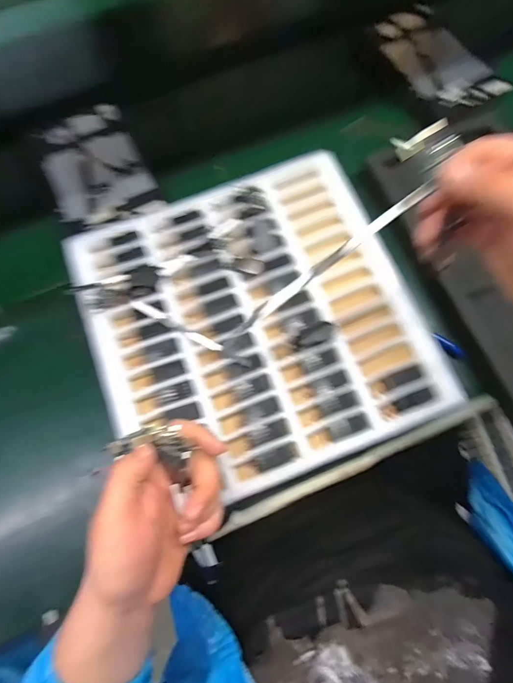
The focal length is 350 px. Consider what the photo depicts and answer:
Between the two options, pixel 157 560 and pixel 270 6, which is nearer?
pixel 157 560

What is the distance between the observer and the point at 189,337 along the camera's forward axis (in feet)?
1.25

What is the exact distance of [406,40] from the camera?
59.7cm

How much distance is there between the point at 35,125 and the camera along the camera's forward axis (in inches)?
37.36

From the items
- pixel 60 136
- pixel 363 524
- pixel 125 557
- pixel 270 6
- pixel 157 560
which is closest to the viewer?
pixel 125 557

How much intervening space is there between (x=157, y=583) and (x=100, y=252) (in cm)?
34.5

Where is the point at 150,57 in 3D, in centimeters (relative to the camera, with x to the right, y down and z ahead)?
(-29.4, -79.3, 97.0)

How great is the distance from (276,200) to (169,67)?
888 mm

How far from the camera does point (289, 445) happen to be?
0.35 m

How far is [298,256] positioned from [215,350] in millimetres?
149

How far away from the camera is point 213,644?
0.31 m

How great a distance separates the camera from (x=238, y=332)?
0.38m

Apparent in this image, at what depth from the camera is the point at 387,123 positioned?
577 millimetres

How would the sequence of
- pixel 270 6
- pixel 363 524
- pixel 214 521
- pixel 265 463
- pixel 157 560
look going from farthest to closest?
1. pixel 270 6
2. pixel 363 524
3. pixel 265 463
4. pixel 214 521
5. pixel 157 560

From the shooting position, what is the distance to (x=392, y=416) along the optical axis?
357 mm

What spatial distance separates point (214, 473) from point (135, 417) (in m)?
0.13

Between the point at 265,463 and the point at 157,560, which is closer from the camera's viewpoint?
the point at 157,560

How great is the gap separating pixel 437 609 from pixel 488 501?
28.8cm

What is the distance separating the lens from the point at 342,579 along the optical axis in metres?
0.32

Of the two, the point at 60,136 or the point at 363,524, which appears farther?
the point at 60,136

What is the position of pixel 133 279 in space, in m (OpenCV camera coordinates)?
(-0.141, -0.071, 0.398)

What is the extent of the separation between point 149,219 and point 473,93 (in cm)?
56.5

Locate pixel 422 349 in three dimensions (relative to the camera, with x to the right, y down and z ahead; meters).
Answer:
(0.177, 0.009, 0.368)
